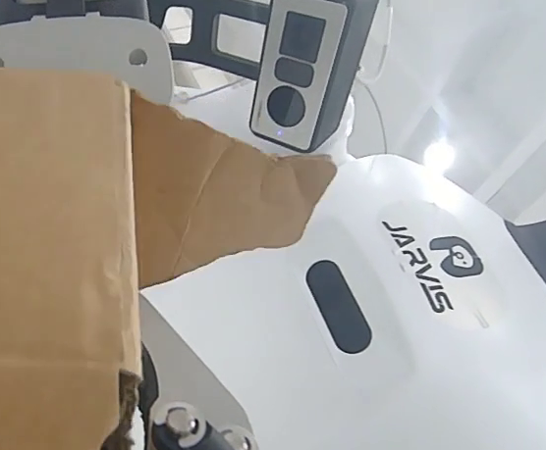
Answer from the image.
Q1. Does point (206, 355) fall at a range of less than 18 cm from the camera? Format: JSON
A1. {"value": false}

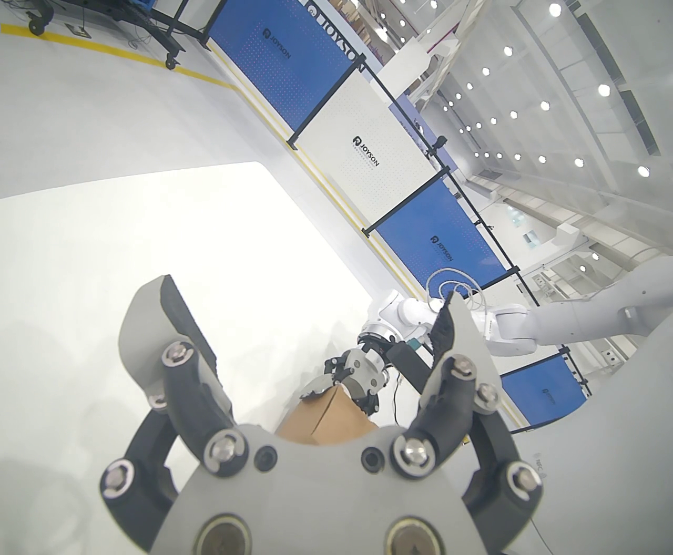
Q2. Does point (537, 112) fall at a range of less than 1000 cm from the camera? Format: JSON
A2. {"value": true}

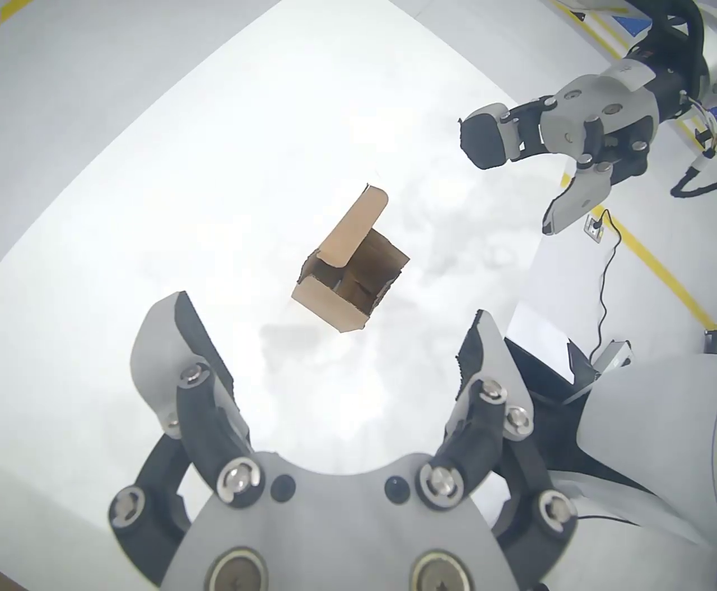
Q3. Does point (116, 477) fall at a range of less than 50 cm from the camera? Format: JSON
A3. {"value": true}

